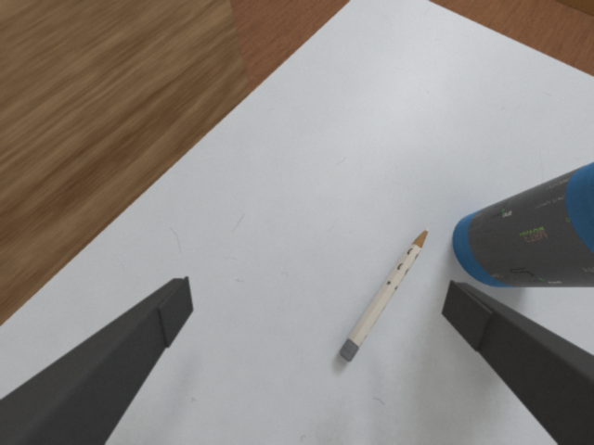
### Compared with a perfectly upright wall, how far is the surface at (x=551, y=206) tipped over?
~0°

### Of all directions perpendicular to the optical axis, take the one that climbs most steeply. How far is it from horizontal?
~17°

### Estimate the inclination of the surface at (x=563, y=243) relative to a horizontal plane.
~90°

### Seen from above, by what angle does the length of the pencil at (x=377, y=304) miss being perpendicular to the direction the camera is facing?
~51°

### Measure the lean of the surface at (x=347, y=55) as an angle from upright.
~90°

